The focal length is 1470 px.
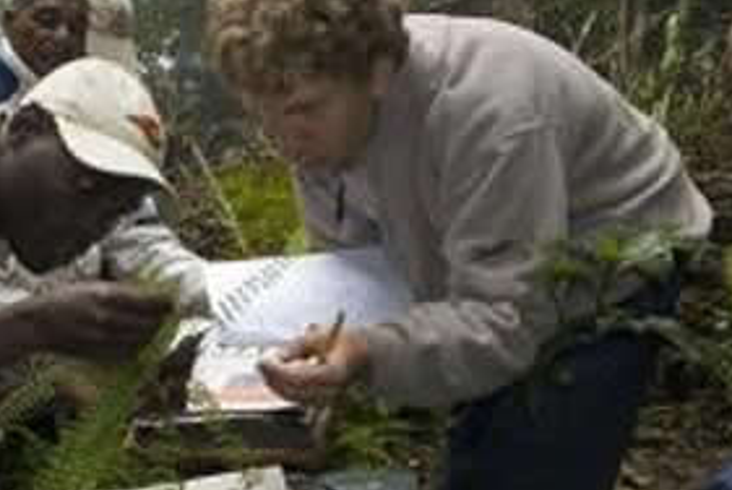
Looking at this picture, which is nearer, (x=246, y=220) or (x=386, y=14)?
(x=386, y=14)

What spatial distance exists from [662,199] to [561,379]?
1.38 feet

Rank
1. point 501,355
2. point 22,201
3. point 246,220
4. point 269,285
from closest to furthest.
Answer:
point 22,201 < point 501,355 < point 269,285 < point 246,220

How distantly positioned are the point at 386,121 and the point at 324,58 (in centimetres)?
19

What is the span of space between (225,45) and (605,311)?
85 cm

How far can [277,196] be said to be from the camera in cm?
633

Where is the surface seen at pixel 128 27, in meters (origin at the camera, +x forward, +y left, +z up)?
(4.99, 0.80, 0.74)

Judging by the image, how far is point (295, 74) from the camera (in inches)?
105

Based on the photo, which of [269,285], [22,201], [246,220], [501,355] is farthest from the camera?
[246,220]

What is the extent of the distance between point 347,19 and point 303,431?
96cm

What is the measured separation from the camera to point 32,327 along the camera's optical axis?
2202mm

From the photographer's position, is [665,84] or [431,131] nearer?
[431,131]

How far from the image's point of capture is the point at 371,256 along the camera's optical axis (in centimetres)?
322

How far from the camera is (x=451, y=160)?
2636mm

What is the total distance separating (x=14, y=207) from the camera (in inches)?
89.3

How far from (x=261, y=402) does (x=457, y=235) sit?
636 millimetres

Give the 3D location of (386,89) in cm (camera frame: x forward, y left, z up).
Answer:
(275, -4, 28)

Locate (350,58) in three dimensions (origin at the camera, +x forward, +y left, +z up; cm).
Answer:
(267, 3, 33)

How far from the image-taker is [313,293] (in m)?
3.15

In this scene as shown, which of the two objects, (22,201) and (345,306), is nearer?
(22,201)

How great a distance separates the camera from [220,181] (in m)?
6.88

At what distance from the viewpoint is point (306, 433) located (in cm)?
317

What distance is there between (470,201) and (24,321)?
84 cm
